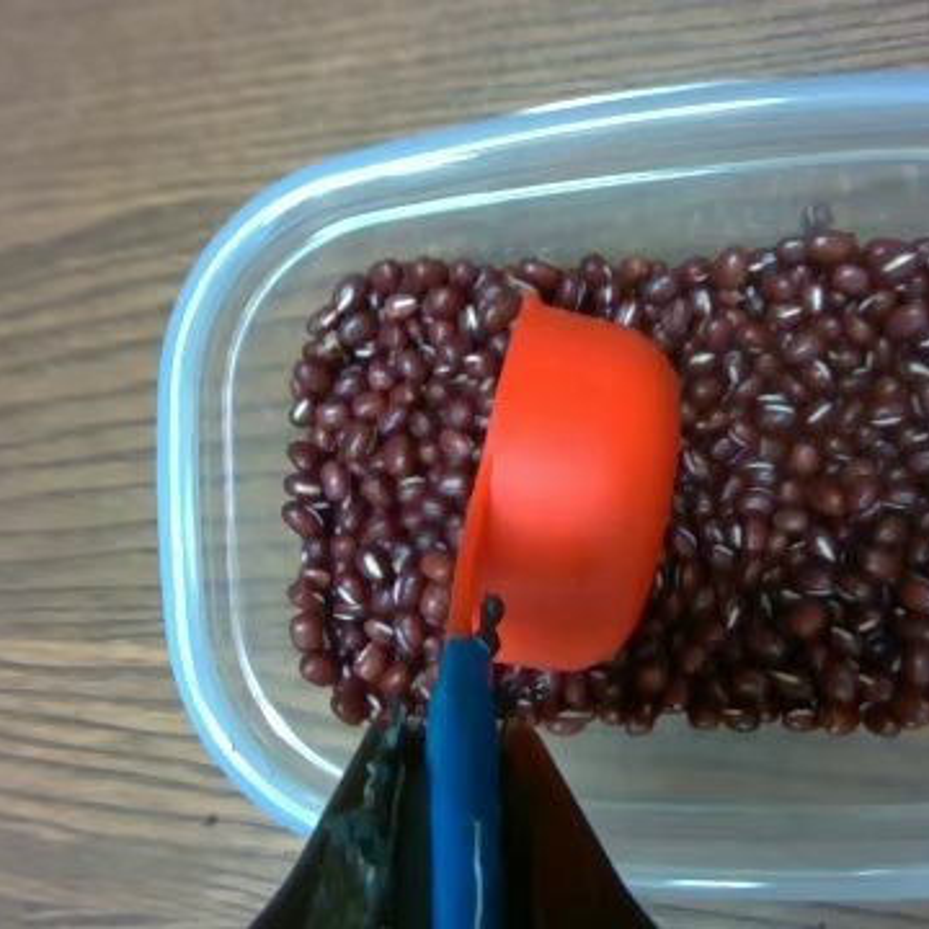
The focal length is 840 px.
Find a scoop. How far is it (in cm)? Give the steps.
Pixel: (576, 476)
Endpoints: (531, 664), (614, 326)
Size in pixels = √((614 − 531)² + (664 − 326)²) = 348 px
Physical size ≈ 5.7 cm
Depth = focal length × physical size / size in pixels = 840 × 5.7 / 348 = 13.8 cm
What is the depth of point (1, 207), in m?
0.239
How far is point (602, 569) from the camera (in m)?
0.128
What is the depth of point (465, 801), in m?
0.071
